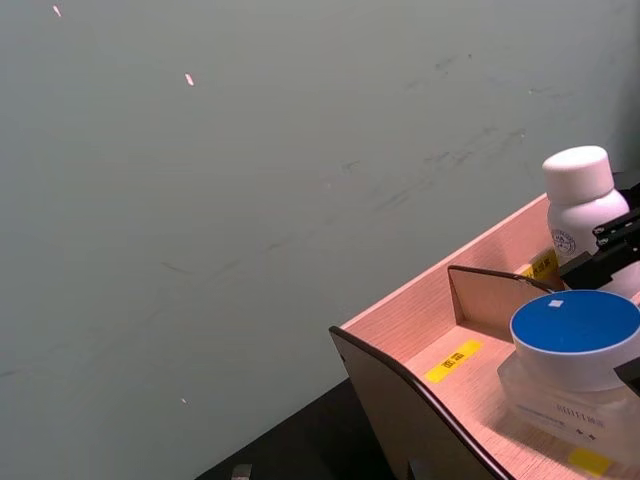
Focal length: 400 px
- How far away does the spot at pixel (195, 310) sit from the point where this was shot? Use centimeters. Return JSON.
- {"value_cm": 39.2}
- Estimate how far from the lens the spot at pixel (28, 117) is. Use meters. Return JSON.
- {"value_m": 0.315}
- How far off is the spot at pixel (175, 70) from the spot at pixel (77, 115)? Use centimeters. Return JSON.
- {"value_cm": 9.0}
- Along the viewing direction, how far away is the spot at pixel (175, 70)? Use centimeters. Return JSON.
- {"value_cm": 34.5}
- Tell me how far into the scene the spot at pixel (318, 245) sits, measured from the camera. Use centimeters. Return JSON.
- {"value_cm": 42.4}
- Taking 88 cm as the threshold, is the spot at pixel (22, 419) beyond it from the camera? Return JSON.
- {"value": false}
